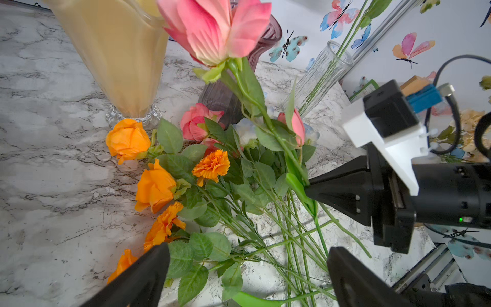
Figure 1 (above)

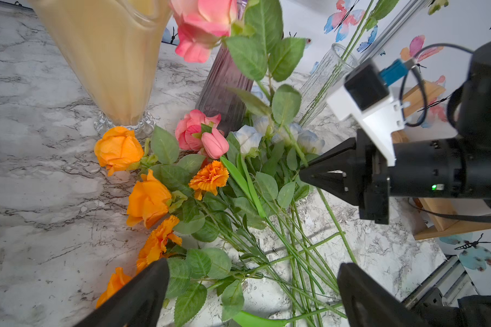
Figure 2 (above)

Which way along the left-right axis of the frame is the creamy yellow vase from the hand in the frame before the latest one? left
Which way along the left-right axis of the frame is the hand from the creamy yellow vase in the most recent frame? right
